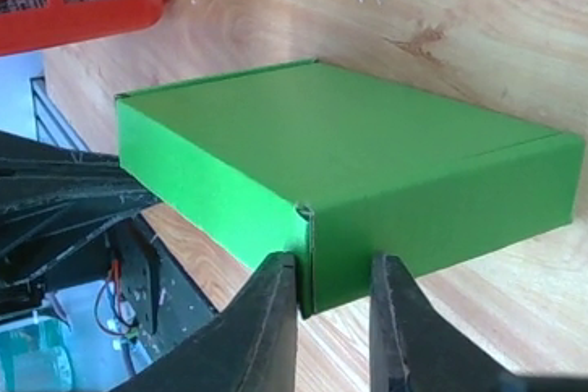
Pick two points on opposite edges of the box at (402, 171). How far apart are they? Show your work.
True size ≈ 11.0 cm
Edge pixels: (177, 210), (583, 140)
Size in the image = √((583 - 177)² + (210 - 140)²) = 412 px
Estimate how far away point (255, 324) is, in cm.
10.0
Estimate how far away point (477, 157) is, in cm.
16.4
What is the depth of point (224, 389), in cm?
7.6
